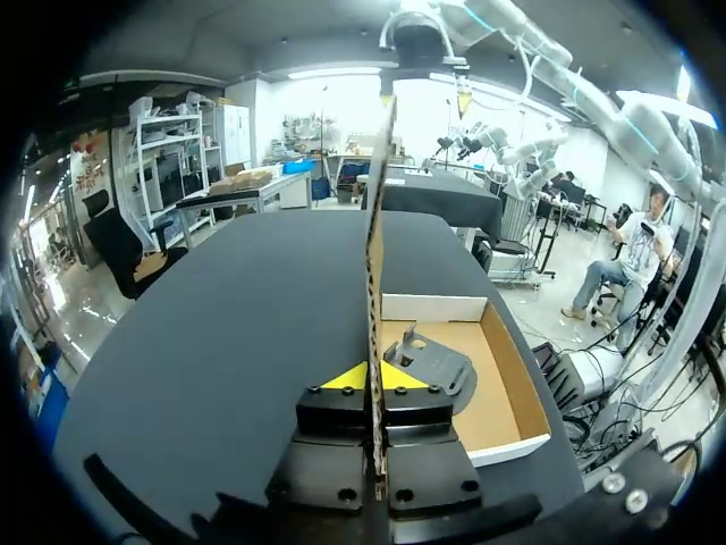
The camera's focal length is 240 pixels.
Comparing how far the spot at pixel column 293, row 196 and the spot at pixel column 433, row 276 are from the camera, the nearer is the spot at pixel column 433, row 276.
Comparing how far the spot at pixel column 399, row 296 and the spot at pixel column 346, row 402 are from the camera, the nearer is the spot at pixel column 346, row 402.
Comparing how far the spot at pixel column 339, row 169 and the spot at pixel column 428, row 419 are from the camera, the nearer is the spot at pixel column 428, row 419.
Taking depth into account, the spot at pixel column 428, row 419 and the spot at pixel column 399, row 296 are twenty-three centimetres apart.
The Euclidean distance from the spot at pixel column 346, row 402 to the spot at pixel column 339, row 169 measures four hundred twenty-five centimetres.
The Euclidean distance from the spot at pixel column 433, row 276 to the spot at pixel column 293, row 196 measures three hundred thirty-three centimetres.
